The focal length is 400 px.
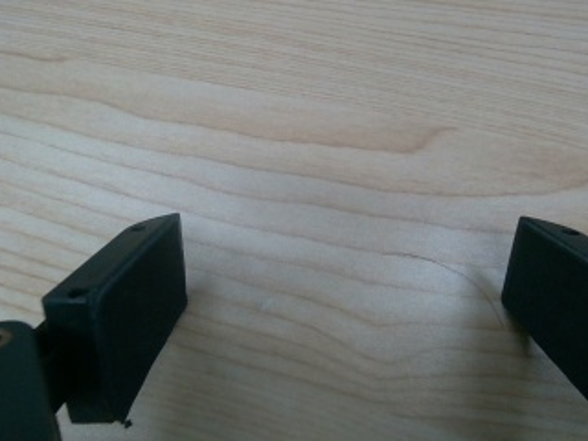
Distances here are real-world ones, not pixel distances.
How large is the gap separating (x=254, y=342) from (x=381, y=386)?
32 mm

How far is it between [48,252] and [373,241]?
8.9cm

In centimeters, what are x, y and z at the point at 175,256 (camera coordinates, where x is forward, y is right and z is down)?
(8.6, -2.5, 0.8)

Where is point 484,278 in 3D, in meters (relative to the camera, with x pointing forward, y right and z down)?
(0.104, 0.050, 0.015)

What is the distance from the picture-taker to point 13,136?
0.424ft

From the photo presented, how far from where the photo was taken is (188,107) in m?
0.133

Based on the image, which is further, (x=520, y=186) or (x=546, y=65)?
(x=546, y=65)

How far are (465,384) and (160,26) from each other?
15.6cm

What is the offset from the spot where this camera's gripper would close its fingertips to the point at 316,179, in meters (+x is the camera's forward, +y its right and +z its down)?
(0.007, -0.005, -0.021)

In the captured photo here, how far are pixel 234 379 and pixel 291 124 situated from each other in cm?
7.8

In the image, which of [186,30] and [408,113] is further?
[186,30]

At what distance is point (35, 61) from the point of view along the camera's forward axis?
0.145 metres

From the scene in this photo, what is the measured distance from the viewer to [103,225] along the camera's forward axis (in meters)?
0.114

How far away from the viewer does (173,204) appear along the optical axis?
0.116 metres

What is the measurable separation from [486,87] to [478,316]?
8.0 centimetres

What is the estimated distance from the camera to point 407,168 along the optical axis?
12.0 cm

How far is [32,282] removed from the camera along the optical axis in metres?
0.107

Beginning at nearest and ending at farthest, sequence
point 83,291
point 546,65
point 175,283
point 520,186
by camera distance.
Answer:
point 83,291, point 175,283, point 520,186, point 546,65

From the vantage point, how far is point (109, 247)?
2.92 inches

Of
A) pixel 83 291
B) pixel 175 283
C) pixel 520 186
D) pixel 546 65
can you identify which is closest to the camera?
pixel 83 291

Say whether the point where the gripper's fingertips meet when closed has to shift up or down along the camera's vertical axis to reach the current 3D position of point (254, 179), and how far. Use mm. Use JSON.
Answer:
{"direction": "up", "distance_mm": 21}

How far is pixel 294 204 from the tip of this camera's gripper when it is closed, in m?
0.018

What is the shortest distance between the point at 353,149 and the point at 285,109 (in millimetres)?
27

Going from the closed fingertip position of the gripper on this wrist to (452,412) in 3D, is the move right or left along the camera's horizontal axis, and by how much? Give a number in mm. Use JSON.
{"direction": "right", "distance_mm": 25}

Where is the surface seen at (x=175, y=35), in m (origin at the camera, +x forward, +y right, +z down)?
(0.149, -0.044, -0.069)

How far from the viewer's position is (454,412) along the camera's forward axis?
0.089 meters
